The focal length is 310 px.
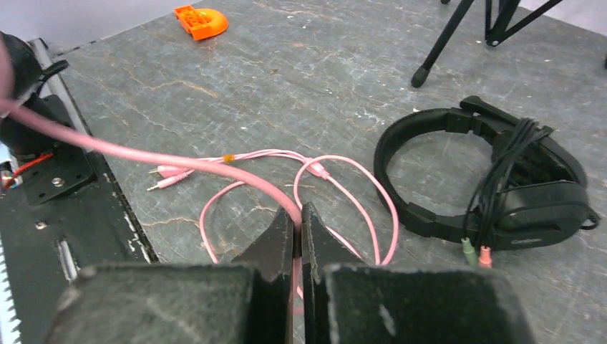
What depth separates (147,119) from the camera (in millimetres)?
424

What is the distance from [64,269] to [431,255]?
353 mm

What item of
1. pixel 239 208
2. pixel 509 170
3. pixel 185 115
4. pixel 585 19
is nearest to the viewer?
pixel 509 170

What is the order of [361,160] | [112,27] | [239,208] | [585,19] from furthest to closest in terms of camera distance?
[112,27] > [585,19] > [361,160] > [239,208]

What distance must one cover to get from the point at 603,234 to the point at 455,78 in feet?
0.828

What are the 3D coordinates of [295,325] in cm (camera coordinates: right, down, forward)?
(-0.2, 3.9, 7.9)

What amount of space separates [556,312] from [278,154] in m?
0.299

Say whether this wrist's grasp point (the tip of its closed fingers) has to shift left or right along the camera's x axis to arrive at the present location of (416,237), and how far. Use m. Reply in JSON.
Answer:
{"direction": "right", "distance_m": 0.114}

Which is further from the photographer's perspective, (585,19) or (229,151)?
(585,19)

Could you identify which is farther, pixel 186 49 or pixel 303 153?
pixel 186 49

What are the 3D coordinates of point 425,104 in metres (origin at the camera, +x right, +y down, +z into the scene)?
(0.165, -0.091, 0.411)

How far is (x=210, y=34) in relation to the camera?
53.7cm

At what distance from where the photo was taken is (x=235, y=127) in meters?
0.405

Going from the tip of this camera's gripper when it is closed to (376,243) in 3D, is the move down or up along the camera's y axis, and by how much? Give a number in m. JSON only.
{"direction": "down", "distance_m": 0.051}

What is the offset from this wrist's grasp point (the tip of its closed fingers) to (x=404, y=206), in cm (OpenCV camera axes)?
(9.4, 1.3, 13.1)

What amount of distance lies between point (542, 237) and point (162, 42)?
1.959ft

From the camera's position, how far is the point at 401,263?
0.287 m

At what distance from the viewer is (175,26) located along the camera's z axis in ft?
1.878

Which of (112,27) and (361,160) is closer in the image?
(361,160)

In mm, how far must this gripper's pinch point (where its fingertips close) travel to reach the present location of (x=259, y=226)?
177

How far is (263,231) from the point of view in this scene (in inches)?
12.39

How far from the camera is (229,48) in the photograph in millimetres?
518

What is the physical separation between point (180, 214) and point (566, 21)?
677 millimetres

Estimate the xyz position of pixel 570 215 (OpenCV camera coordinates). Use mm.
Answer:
(204, 32, 233)

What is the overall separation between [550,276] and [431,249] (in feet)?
0.334

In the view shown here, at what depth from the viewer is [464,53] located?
47.4 centimetres

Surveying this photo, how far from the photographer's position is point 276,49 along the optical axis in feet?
1.663
